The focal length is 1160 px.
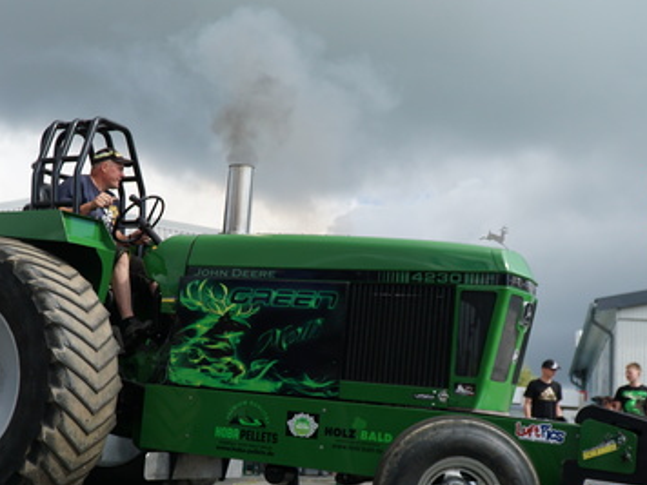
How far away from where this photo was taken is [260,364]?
7048 millimetres

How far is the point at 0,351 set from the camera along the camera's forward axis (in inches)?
283

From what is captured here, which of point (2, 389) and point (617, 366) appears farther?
point (617, 366)

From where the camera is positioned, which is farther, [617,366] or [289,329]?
[617,366]

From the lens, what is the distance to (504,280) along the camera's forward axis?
6746mm

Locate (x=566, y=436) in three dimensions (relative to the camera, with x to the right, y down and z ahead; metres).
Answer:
(1.30, 1.04, 6.26)

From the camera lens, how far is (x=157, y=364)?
734 centimetres

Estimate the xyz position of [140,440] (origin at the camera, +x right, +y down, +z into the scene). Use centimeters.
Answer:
(-114, 123, 712)

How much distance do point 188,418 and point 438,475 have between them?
1744mm

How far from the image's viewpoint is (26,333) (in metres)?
6.69

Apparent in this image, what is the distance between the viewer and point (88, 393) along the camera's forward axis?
6.52 m

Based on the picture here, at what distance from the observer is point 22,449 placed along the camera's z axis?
650 cm

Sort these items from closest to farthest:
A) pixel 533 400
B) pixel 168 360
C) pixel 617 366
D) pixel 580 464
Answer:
pixel 580 464, pixel 168 360, pixel 533 400, pixel 617 366

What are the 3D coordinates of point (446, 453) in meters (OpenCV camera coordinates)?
(0.64, 1.10, 6.03)

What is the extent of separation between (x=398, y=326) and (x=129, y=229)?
2.12 m

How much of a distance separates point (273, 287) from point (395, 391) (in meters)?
1.01

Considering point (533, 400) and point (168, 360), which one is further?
point (533, 400)

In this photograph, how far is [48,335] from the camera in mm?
6558

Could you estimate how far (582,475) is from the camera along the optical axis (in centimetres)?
612

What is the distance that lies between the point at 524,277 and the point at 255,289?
163 cm

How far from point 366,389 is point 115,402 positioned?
1.48m

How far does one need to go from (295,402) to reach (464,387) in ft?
3.26

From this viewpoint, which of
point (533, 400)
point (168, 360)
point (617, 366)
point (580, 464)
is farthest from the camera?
point (617, 366)
